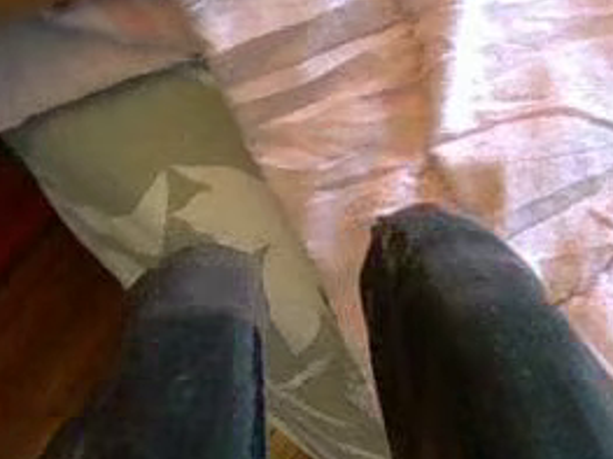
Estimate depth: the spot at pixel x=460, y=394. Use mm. 67 millimeters
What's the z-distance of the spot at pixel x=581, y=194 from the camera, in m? 0.251 meters
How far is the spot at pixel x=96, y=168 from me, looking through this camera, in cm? 33.1 centimeters
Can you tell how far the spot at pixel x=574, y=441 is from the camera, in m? 0.061 meters
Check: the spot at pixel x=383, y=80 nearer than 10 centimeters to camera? nope
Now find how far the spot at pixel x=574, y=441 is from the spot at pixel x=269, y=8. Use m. 0.212 meters
